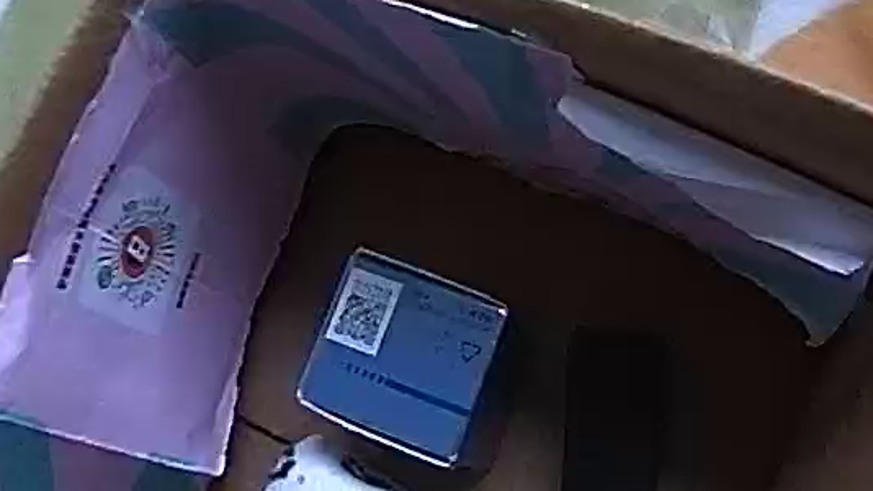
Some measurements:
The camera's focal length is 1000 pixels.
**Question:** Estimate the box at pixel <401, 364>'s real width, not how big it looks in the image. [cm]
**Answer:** 3.9

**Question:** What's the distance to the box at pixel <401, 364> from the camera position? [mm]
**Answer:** 202

